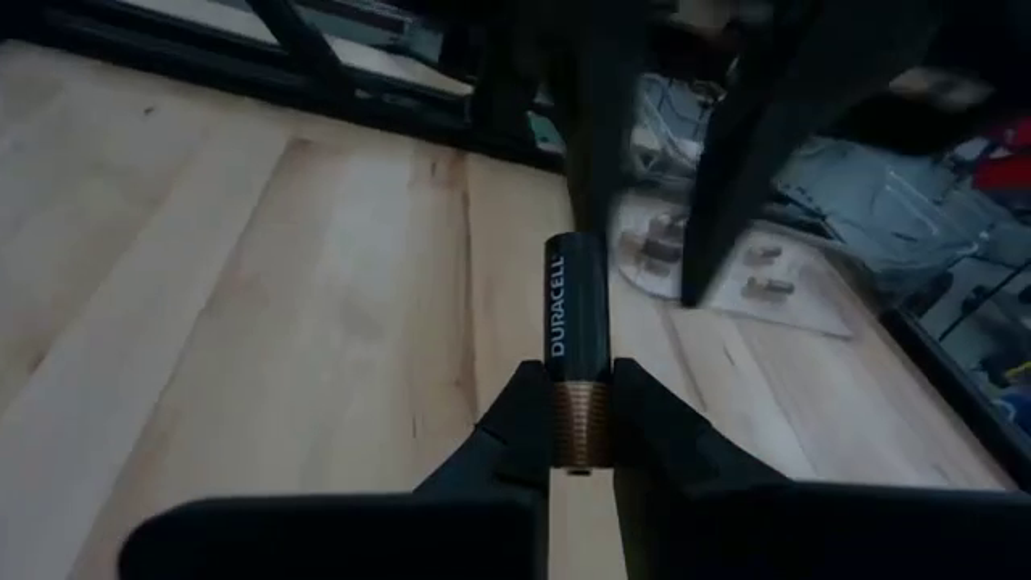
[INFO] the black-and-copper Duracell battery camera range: 10 cm
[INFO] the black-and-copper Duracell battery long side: 5 cm
